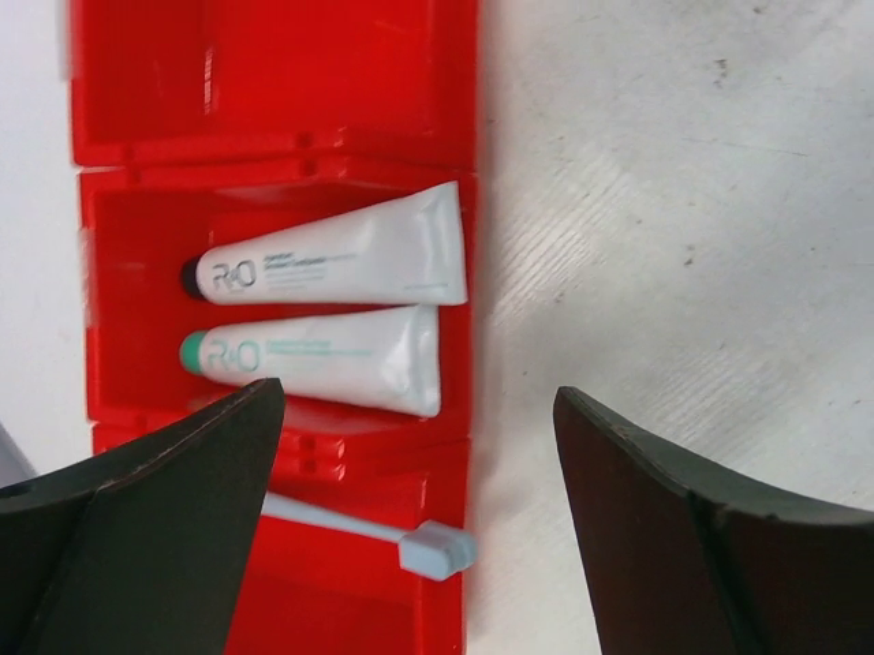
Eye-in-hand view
Only counting the approach direction, the red plastic compartmented bin at 256,116 is forward of the fingertip plane by 19.9 centimeters.
The forward distance from the fingertips along the gripper's axis to the silvery-grey toothpaste tube at 396,251 is 9.0 centimeters.
